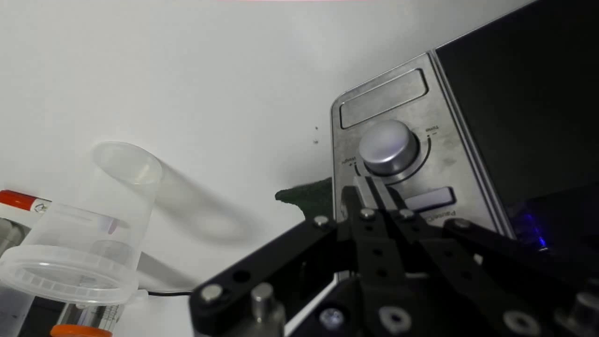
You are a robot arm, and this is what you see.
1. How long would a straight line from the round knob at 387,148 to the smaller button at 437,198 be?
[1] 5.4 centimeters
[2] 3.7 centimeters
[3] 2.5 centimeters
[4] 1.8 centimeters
2
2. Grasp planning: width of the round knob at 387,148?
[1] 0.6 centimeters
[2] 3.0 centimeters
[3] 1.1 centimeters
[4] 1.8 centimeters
2
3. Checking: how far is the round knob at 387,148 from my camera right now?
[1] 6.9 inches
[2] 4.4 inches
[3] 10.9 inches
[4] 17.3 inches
1
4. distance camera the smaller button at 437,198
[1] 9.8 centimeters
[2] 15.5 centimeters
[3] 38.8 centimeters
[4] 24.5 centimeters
2
